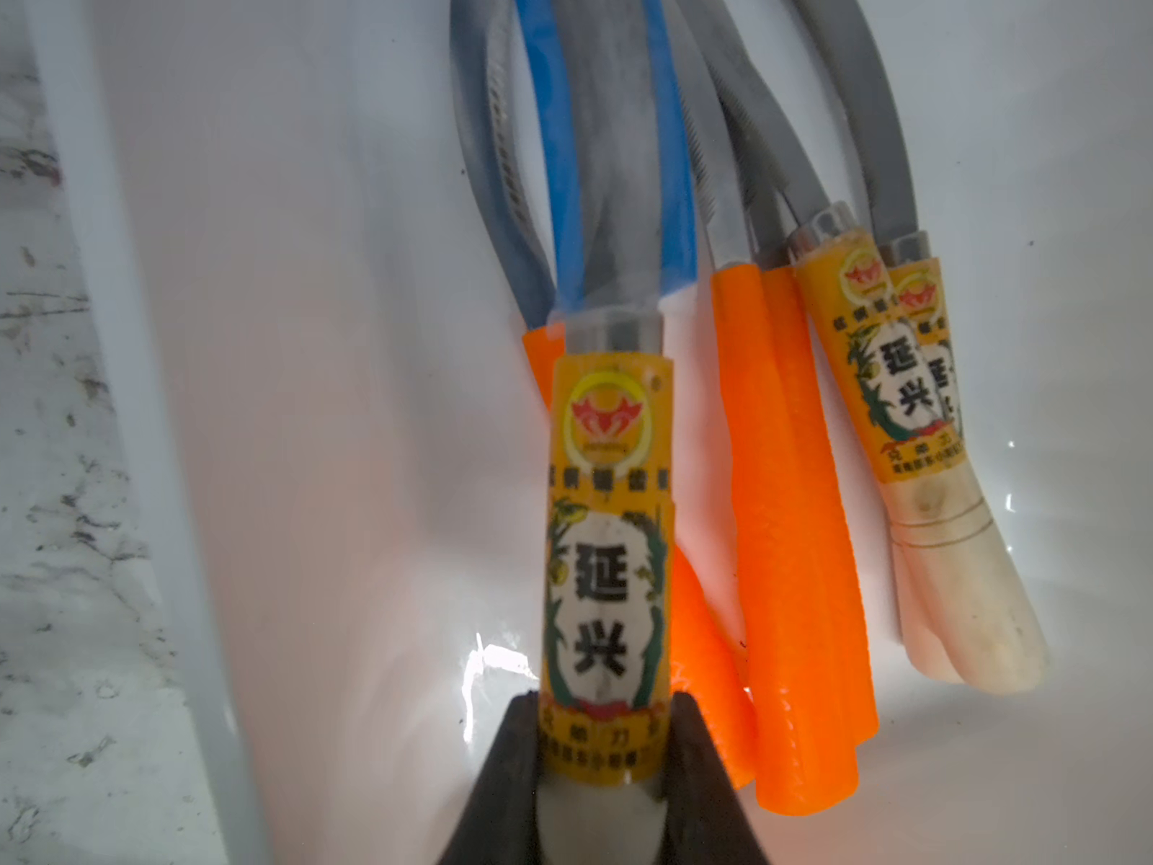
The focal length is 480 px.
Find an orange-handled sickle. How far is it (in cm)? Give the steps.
Pixel: (805, 779)
Edge pixels: (762, 285), (810, 812)
Size in pixels = sqrt((810 - 762)^2 + (812 - 285)^2) = 529 px
Physical size ≈ 14.3 cm
Depth = focal length * physical size / size in pixels = 480 * 14.3 / 529 = 13.0 cm
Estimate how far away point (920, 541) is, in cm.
13.9
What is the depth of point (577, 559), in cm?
6.7
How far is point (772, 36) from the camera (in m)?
0.145
